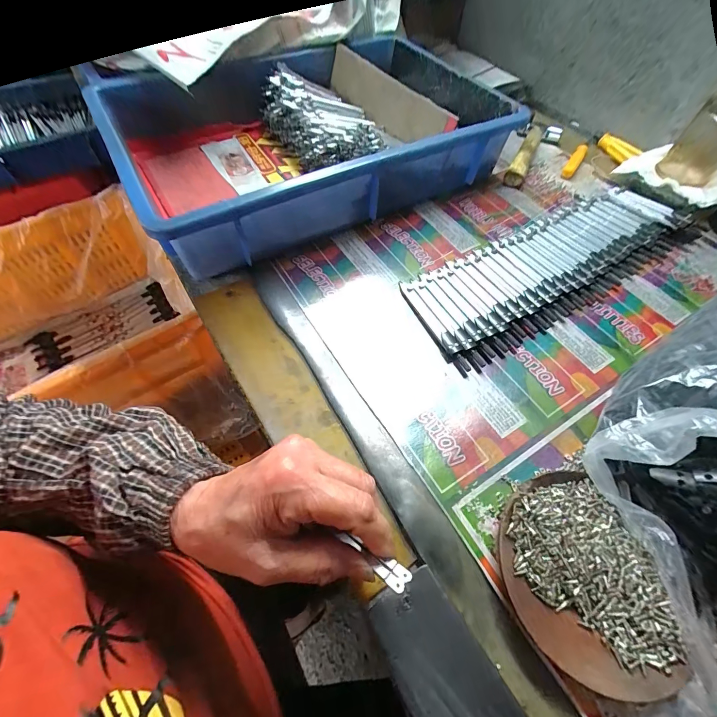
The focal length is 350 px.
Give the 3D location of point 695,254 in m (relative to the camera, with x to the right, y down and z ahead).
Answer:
(0.378, -0.116, 0.387)

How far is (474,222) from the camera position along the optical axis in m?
0.411

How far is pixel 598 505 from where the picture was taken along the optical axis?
9.00 inches

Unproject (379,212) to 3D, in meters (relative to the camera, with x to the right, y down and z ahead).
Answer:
(0.024, -0.169, 0.401)

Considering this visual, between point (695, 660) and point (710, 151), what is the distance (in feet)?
1.666

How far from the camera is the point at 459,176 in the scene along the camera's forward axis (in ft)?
1.366

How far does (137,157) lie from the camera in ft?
1.377

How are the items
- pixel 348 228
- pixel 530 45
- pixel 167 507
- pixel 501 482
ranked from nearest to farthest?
pixel 167 507, pixel 501 482, pixel 348 228, pixel 530 45

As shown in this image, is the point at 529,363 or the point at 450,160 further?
the point at 450,160

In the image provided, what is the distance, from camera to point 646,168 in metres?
0.441

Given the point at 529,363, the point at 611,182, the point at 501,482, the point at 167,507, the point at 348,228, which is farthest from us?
the point at 611,182

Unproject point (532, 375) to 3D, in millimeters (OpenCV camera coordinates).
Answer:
(153, 15, 305)

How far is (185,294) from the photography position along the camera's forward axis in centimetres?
56.2

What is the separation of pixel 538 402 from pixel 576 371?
5.1 centimetres

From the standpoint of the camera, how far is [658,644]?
0.639ft

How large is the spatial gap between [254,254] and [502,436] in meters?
0.282

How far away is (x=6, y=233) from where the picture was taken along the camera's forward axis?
0.545 m

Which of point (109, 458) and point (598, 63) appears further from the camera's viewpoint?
point (598, 63)

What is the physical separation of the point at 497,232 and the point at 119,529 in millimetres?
435

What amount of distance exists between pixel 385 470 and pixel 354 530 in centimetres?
8.3

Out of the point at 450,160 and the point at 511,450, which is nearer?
the point at 511,450

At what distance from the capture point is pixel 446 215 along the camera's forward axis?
0.414 m

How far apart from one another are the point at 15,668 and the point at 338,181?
1.235 ft
